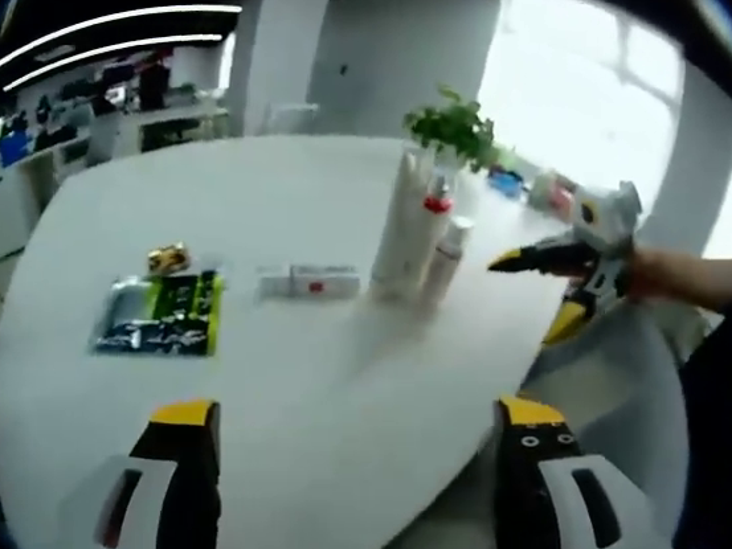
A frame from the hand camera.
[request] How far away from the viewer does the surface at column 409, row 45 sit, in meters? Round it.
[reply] 2.23 metres
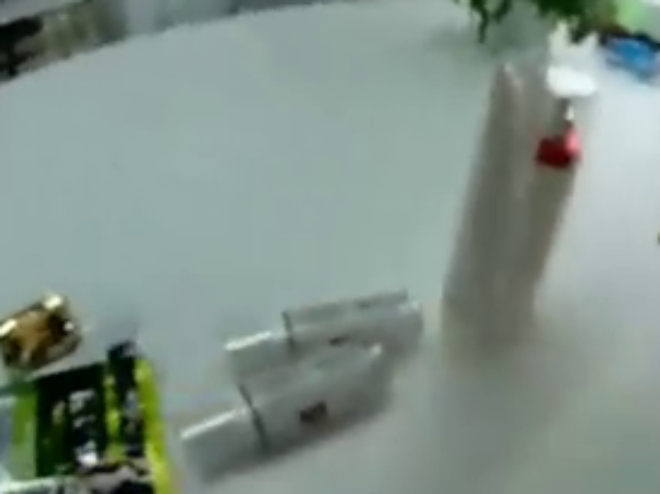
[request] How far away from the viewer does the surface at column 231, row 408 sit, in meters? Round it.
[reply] 0.25 metres
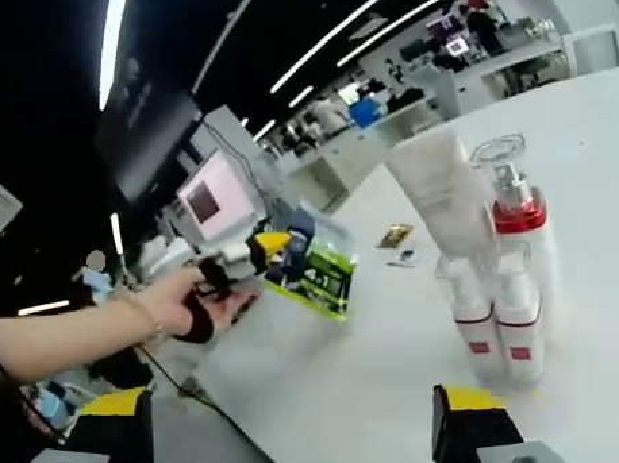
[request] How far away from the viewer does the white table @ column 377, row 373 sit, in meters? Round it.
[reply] 0.27 metres
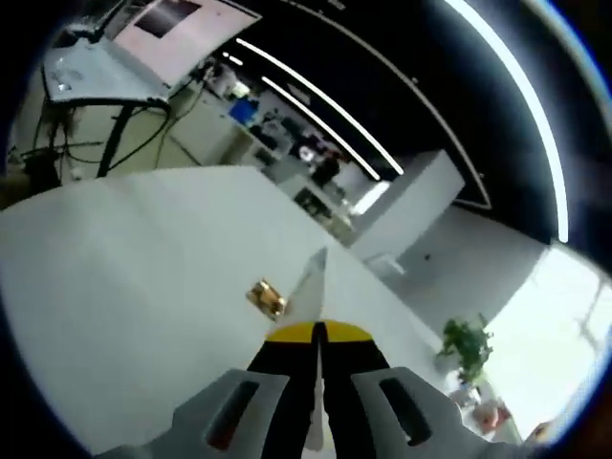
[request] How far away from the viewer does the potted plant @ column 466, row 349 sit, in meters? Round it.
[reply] 0.61 metres
